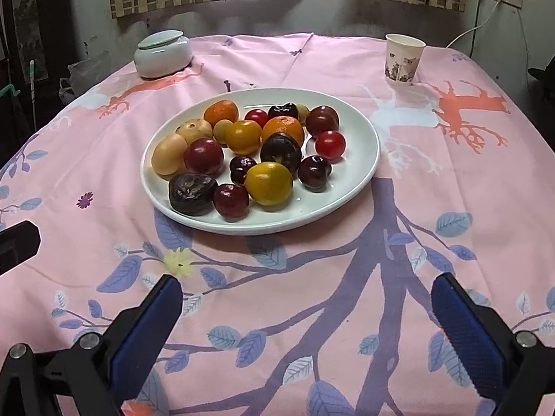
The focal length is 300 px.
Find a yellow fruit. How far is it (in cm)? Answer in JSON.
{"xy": [267, 182], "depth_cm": 25.0}
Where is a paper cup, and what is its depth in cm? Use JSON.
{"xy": [403, 50], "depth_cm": 44.5}
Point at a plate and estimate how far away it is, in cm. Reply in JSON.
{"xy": [351, 173], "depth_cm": 30.1}
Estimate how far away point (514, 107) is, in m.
0.436
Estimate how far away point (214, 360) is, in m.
0.171
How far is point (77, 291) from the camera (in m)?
0.197
